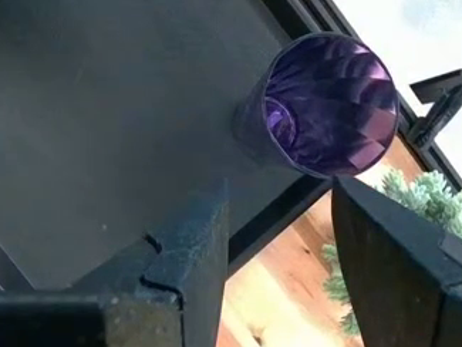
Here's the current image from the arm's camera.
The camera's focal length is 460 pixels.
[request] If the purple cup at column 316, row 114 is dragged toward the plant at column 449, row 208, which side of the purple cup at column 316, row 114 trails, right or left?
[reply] Left
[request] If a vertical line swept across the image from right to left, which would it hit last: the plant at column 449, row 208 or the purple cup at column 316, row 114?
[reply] The purple cup
